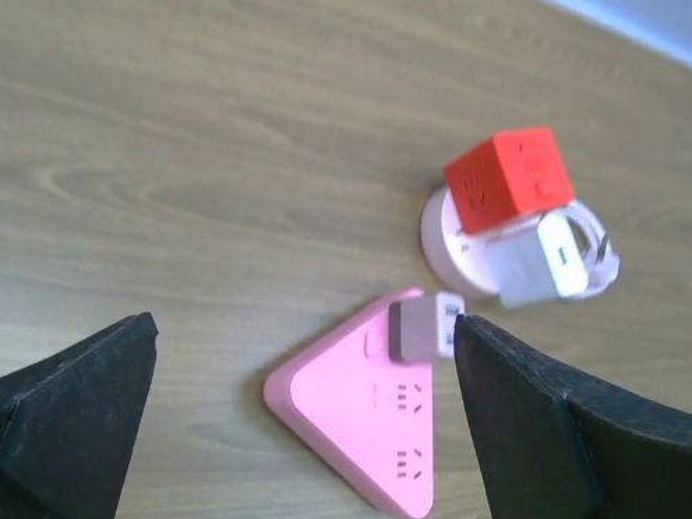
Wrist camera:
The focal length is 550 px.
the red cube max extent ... 8.1 cm
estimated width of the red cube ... 5.8 cm
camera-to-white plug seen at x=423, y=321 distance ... 33.6 cm
